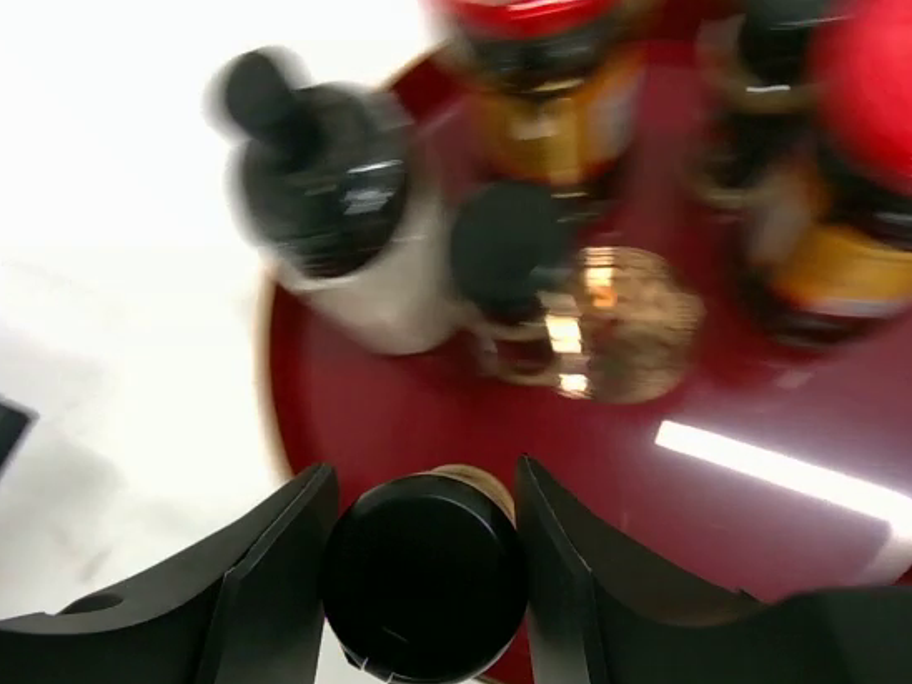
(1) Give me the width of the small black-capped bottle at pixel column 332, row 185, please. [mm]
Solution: The real-world width of the small black-capped bottle at pixel column 332, row 185 is close to 56 mm.
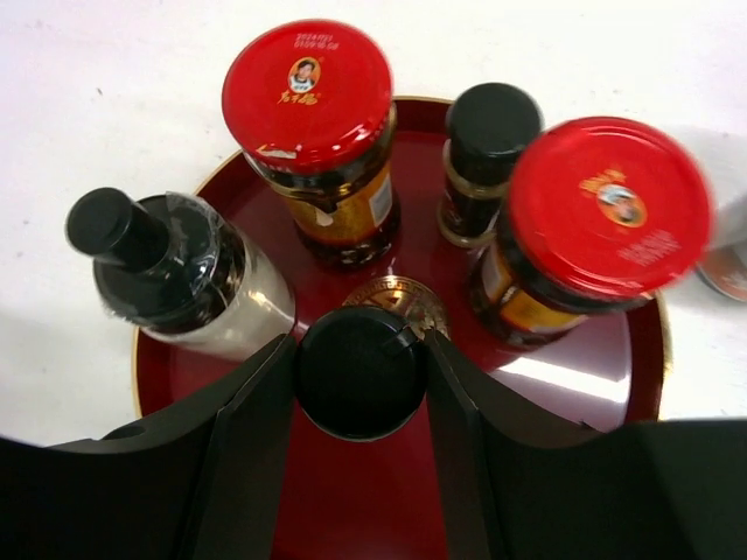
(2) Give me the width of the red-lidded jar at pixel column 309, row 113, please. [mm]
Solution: The real-world width of the red-lidded jar at pixel column 309, row 113 is close to 57 mm.
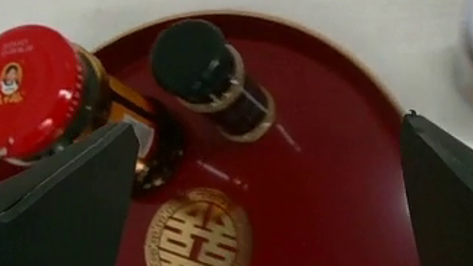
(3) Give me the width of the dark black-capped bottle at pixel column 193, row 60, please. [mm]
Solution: The real-world width of the dark black-capped bottle at pixel column 193, row 60 is close to 39 mm.
